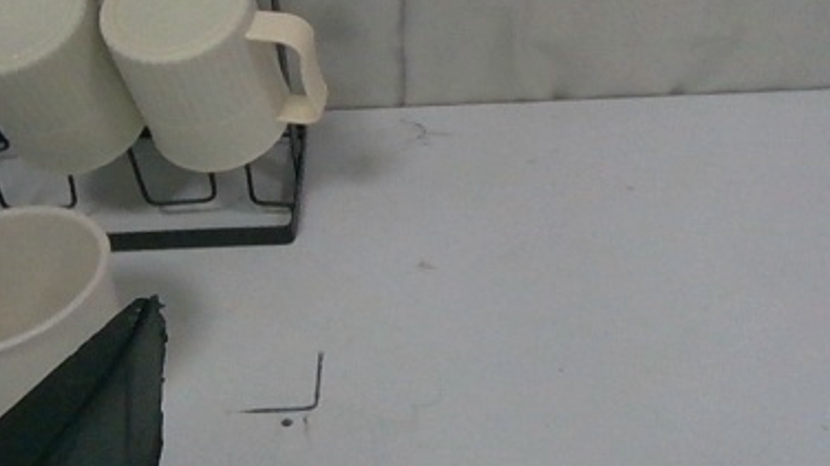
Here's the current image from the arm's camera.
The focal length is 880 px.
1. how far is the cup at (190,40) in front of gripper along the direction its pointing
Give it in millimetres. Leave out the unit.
299
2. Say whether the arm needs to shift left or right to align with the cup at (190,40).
left
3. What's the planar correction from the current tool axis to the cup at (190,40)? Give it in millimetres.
left: 116, then down: 112
